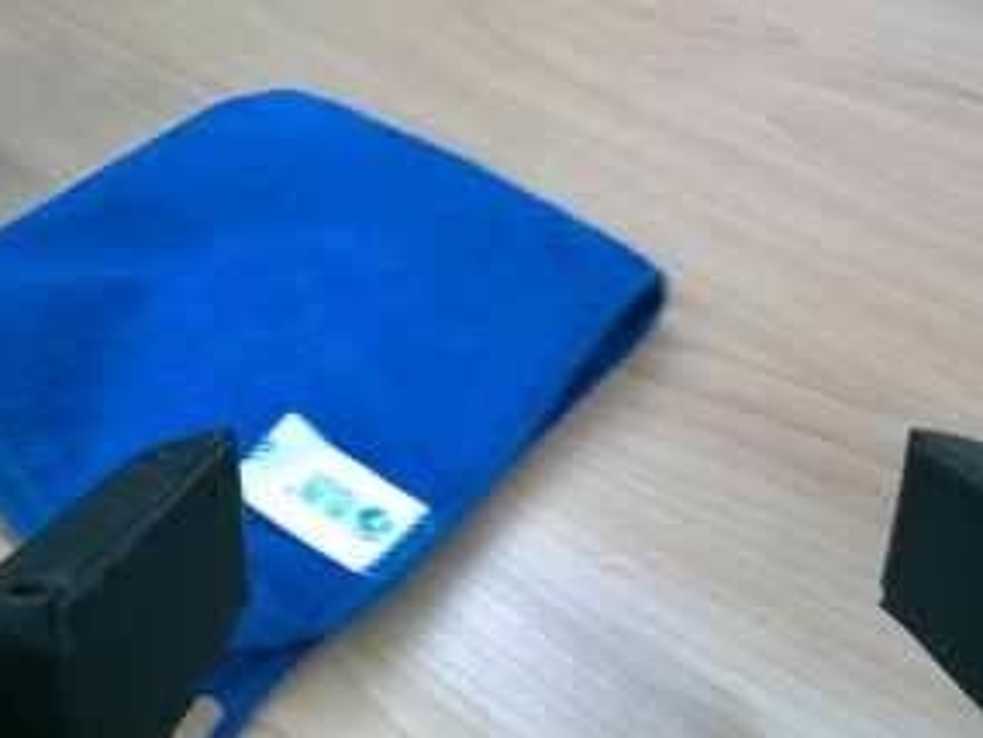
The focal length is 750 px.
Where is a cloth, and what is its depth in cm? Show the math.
Location: (256, 294)
Endpoints: (23, 537), (431, 145)
Apparent size = sqrt((431 - 23)**2 + (537 - 145)**2) = 566 px
True size ~ 14.6 cm
Distance from the camera = focal length * true size / apparent size = 750 * 14.6 / 566 = 19.3 cm
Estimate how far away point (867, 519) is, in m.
0.16
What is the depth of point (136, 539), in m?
0.07
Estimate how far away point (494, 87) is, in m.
0.28
